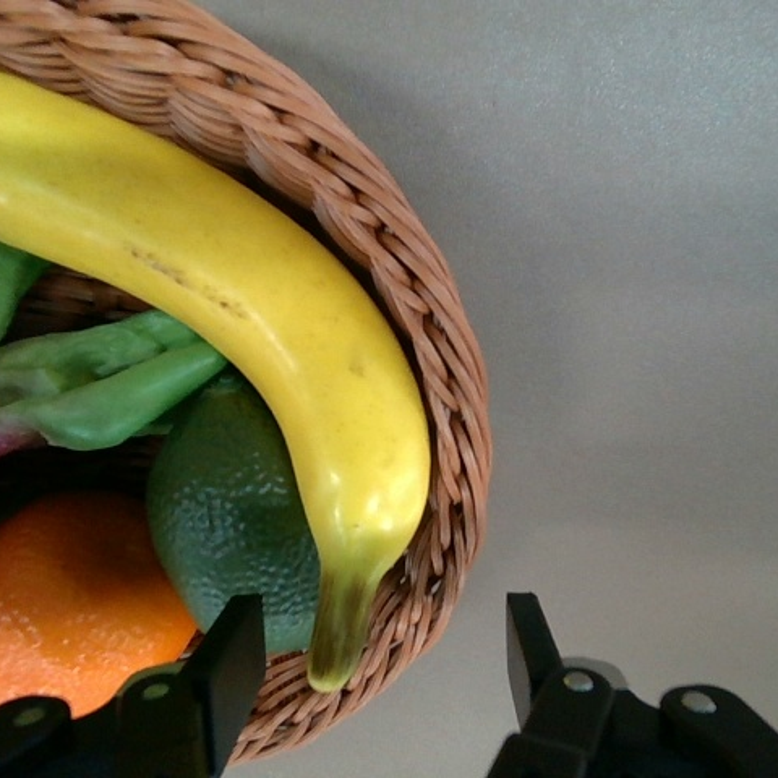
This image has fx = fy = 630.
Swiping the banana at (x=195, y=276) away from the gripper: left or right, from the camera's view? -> Left.
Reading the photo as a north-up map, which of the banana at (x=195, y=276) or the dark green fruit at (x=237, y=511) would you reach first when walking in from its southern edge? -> The dark green fruit.
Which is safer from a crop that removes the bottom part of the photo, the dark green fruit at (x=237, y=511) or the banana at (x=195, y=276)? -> The banana.
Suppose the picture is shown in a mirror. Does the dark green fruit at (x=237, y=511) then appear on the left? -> No.
